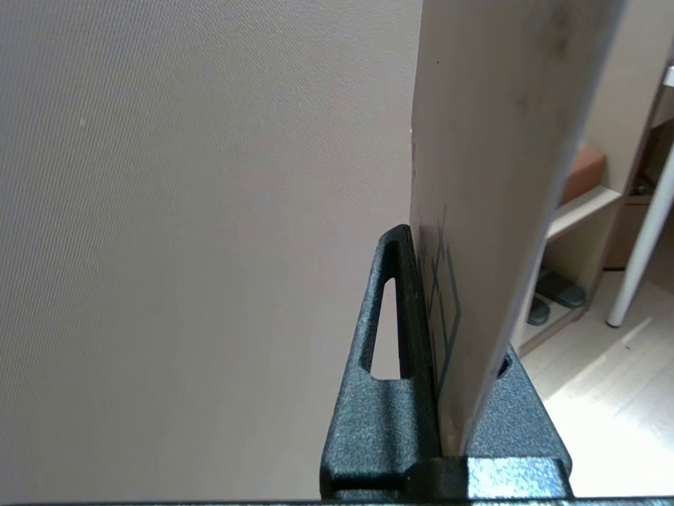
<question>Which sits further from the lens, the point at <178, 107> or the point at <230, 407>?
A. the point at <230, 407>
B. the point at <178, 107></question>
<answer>A.</answer>
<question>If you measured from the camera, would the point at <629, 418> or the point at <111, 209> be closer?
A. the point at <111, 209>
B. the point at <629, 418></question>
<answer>A.</answer>
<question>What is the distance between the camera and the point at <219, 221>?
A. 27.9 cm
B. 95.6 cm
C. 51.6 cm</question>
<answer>A.</answer>
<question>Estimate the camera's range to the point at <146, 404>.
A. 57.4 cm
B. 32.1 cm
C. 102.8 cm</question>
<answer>B.</answer>
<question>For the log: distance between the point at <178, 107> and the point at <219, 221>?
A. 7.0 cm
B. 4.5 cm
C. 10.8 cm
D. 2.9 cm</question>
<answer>A.</answer>
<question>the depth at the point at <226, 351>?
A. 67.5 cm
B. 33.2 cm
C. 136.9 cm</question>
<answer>B.</answer>
